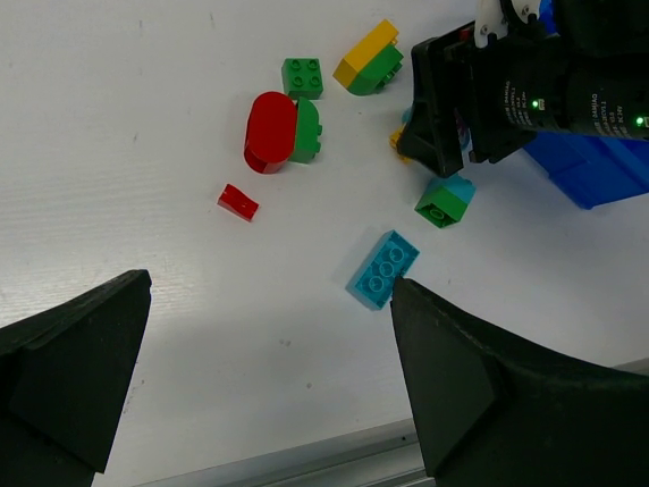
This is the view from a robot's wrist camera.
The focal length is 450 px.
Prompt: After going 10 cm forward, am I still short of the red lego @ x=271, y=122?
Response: Yes

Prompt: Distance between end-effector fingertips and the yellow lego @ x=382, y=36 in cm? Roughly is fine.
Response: 34

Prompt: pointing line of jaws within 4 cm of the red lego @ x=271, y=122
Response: No

